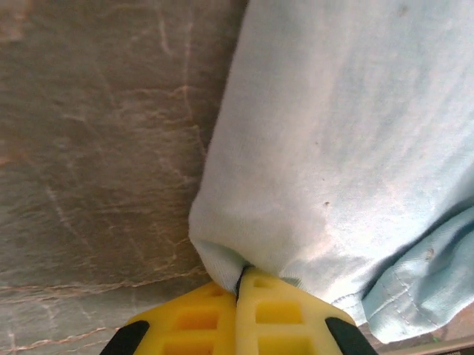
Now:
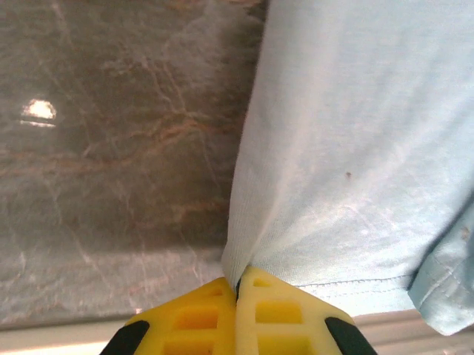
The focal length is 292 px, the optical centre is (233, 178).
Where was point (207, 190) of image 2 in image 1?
moved
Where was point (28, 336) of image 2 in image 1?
out of view
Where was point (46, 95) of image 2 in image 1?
out of view
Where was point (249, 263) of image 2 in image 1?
moved
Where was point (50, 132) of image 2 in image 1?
out of view
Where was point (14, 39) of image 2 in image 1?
out of view
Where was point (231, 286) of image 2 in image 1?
on the gripper
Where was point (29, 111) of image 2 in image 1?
out of view
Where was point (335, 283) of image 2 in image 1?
out of view
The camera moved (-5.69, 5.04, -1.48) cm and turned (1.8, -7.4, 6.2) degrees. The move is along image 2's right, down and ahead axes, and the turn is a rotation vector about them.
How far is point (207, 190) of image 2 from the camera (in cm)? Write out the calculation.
Same point in image 1: it moved, so can't triangulate
Depth ≈ 9.6 cm
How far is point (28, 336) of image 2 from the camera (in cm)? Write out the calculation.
Same point in image 1: out of view, so can't triangulate
Depth ≈ 10.9 cm
